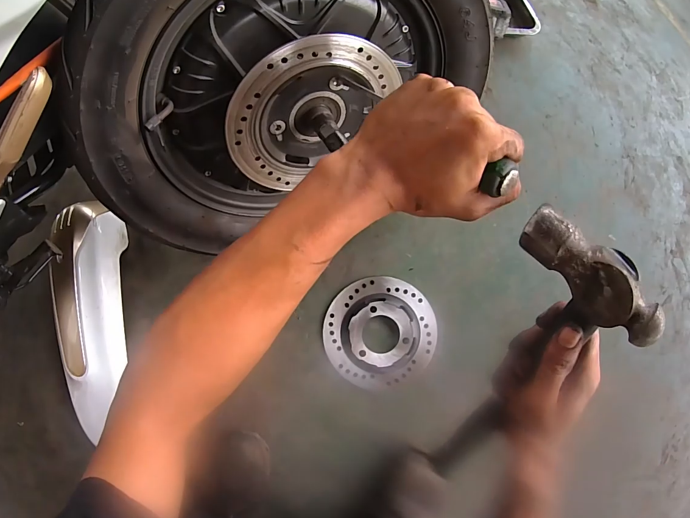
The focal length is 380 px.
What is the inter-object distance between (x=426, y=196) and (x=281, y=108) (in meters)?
0.172

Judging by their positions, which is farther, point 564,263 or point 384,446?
point 384,446

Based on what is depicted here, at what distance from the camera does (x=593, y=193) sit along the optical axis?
57.8cm

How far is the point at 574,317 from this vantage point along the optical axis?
8.18 inches

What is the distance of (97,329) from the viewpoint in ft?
1.731

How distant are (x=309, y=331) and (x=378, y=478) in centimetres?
27.2

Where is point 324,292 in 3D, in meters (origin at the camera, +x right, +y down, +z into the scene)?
(-0.031, 0.052, 0.579)

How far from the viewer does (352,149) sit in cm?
23.6

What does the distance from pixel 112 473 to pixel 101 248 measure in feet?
1.662

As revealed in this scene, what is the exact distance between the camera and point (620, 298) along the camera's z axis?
0.173 m

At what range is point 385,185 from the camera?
22.6 cm

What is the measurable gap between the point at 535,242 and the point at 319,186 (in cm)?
13.9

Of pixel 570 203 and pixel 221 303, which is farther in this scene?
pixel 570 203

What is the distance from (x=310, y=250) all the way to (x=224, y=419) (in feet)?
1.532

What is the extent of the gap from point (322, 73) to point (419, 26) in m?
0.137

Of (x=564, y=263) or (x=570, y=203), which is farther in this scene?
(x=570, y=203)

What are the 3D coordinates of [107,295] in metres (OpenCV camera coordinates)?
(-0.411, 0.052, 0.553)

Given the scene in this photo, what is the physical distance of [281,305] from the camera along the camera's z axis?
0.237 m

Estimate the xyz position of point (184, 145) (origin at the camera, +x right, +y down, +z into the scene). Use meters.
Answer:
(-0.161, -0.121, 0.347)

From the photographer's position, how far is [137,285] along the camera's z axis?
0.594 metres

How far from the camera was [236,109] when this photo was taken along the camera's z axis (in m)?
0.291
